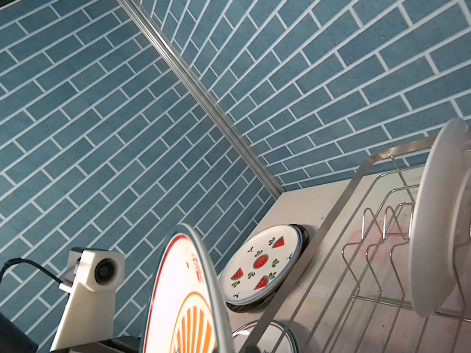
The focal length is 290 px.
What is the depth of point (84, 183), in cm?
74.5
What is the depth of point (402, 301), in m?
0.37
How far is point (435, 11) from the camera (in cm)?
41.0
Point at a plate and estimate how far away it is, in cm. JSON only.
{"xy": [451, 179], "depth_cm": 24.2}
